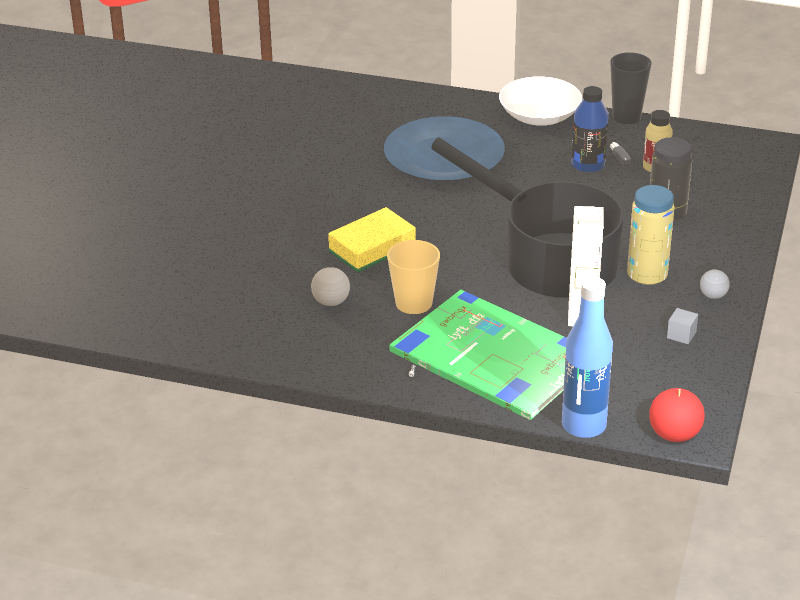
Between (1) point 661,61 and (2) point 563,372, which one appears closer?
(2) point 563,372

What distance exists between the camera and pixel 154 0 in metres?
5.16

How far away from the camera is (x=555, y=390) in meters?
2.39

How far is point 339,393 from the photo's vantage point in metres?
2.40

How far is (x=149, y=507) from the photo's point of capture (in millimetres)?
3429

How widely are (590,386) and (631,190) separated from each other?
0.62 metres

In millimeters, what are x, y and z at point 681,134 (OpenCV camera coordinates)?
(472, -278, 2938)

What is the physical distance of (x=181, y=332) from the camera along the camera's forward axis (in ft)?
8.26

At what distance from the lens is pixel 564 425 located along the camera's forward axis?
7.662 feet

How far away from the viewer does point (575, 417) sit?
7.575 feet

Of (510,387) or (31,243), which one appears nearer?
(510,387)

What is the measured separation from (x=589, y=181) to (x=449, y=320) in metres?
0.45

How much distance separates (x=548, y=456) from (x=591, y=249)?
3.830 ft

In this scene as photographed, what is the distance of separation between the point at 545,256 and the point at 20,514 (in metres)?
1.38

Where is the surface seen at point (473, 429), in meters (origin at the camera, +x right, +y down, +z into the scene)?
(0.099, 0.174, 2.360)

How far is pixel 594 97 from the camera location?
2779 millimetres

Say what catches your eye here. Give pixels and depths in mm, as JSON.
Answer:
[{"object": "jar", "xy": [673, 171], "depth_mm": 2667}, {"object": "ball", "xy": [714, 284], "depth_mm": 2540}]
